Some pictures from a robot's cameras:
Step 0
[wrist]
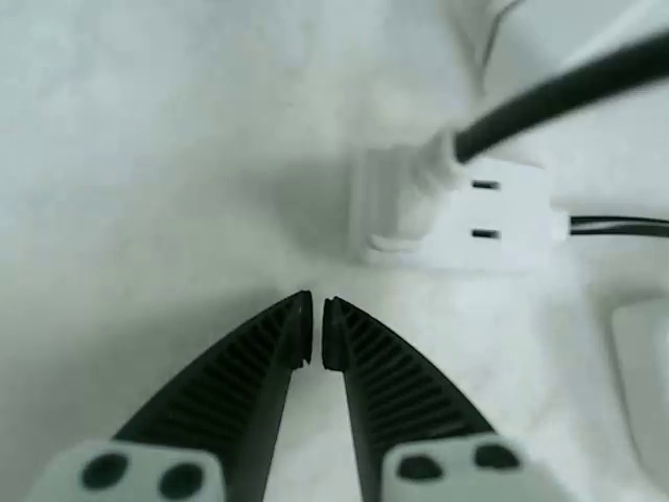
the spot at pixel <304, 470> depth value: 12.7 cm.
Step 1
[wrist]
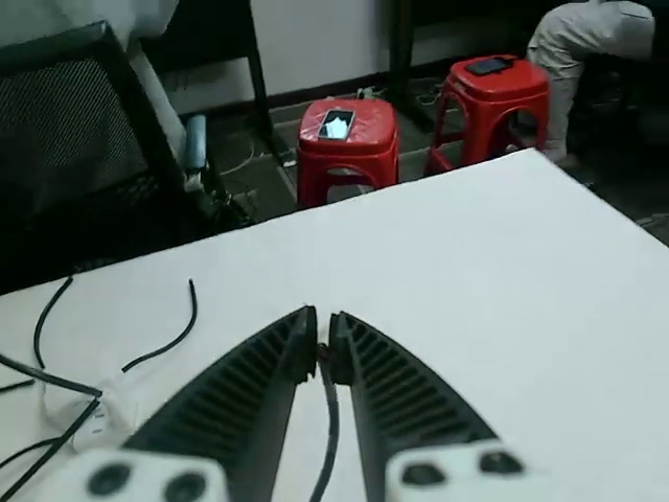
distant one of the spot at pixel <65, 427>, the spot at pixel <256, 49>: The spot at pixel <256, 49>.
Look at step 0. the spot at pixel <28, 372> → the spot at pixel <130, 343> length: 2.7 cm.
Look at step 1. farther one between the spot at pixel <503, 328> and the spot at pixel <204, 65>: The spot at pixel <204, 65>.
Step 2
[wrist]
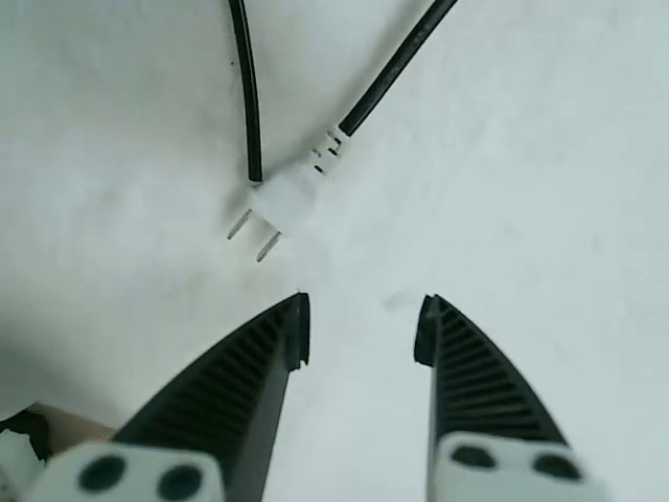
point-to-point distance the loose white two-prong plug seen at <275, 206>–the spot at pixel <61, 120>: 7.5 cm.
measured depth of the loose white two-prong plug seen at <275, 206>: 16.9 cm.
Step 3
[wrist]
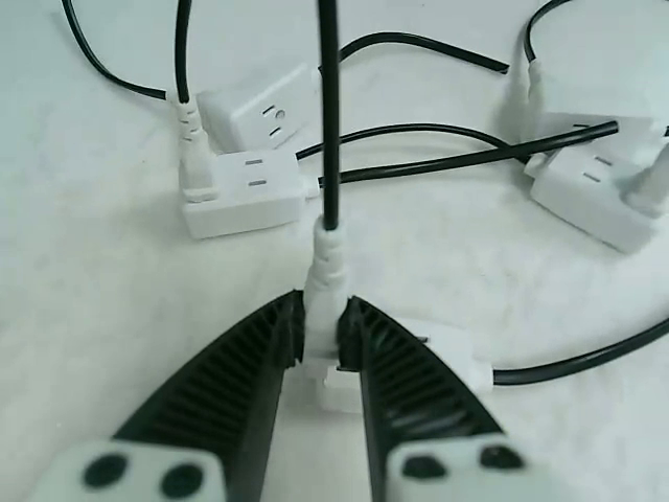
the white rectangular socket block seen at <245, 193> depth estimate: 17.9 cm.
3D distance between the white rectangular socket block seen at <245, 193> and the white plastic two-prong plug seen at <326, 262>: 7.0 cm.
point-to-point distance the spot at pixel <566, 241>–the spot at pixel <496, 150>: 4.6 cm.
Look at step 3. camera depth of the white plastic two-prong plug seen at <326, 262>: 12.3 cm.
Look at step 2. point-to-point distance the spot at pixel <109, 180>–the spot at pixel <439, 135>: 11.5 cm.
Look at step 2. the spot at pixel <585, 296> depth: 18.3 cm.
